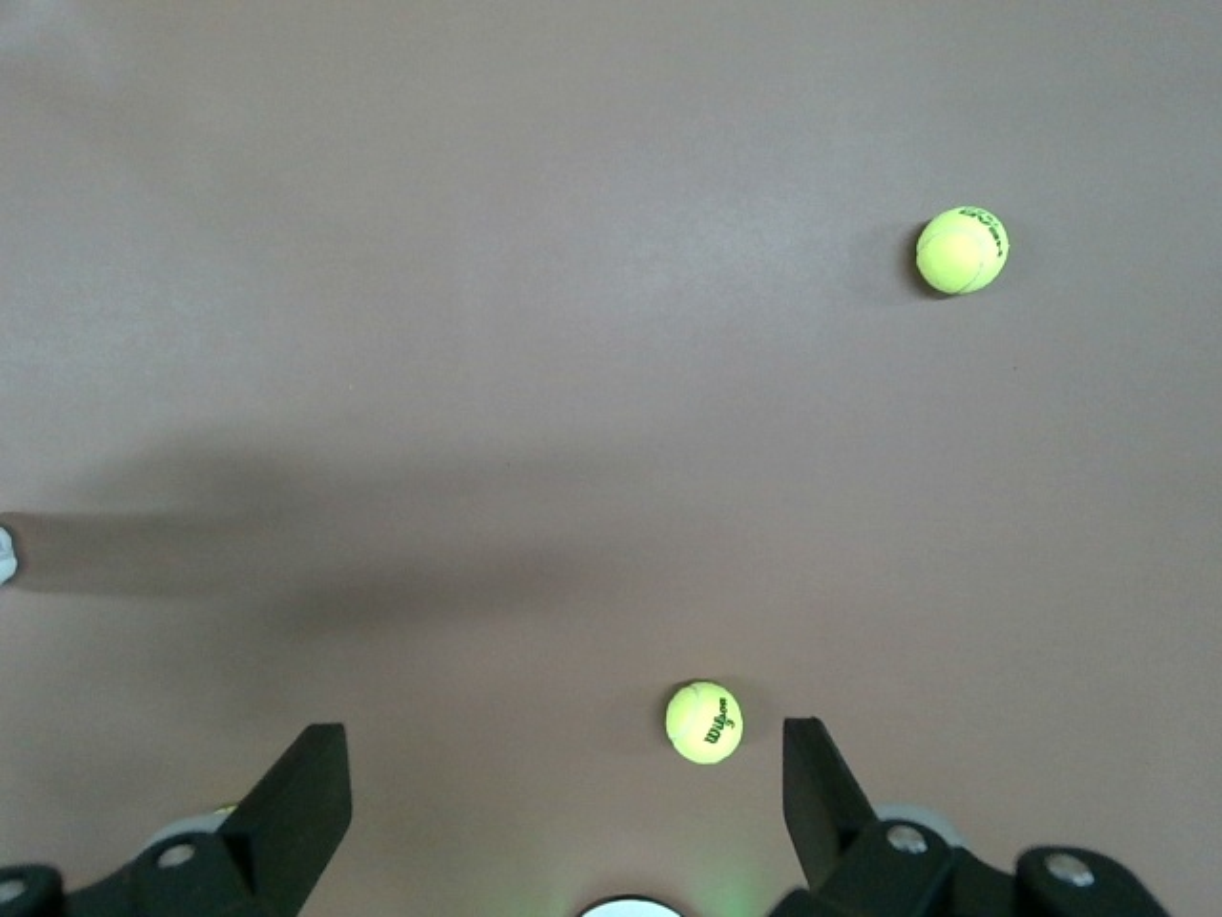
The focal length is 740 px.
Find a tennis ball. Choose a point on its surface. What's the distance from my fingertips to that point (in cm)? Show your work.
Where the fingertips would meet: pixel (566, 730), depth ~ 16.4 cm
Tennis ball: pixel (965, 243), depth ~ 56.7 cm
Forward = object depth - fingertip depth = 56.7 - 16.4 = 40.3 cm
Right of the fingertips ~ 28.1 cm
Down from the fingertips ~ -22.8 cm
Total distance = sqrt(forward**2 + right**2 + down**2) = sqrt(40.3**2 + 28.1**2 + (-22.8)**2) = 54.2 cm
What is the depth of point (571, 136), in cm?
61.5
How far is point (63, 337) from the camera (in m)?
0.651
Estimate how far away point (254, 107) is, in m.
0.616
